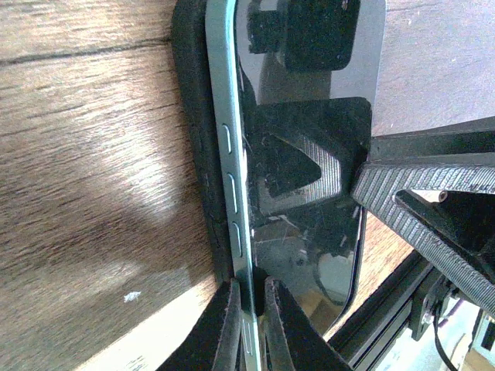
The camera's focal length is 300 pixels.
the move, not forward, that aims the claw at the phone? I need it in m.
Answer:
Move the gripper 0.006m right and 0.062m up.
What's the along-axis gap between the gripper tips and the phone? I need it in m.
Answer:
That'd be 0.009m.
